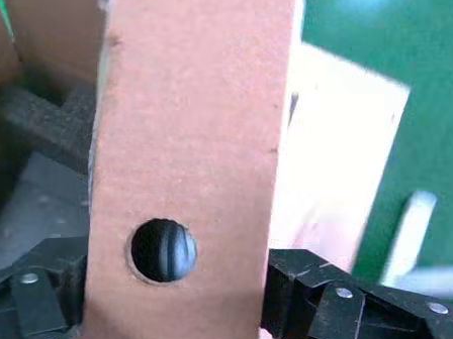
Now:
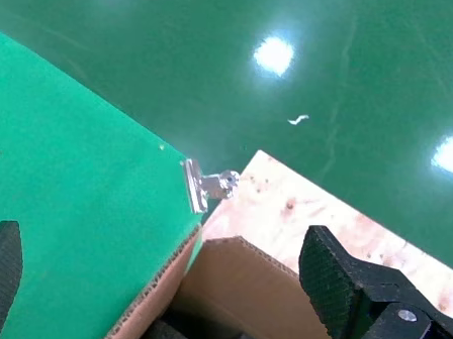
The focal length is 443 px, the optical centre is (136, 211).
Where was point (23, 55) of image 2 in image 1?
out of view
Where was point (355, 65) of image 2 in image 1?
out of view
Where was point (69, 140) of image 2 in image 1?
out of view
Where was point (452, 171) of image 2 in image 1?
out of view
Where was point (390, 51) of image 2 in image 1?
out of view
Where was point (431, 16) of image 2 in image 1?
out of view
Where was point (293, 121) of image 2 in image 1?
out of view
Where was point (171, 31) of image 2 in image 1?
out of view
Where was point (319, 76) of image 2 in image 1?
out of view
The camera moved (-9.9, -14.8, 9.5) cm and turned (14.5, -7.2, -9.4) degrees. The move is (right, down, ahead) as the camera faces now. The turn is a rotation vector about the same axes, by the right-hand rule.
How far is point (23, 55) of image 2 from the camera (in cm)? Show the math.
In image 1: out of view, so can't triangulate
Depth ~ 61.6 cm
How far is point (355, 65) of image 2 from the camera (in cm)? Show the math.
In image 1: out of view, so can't triangulate
Depth ~ 61.1 cm
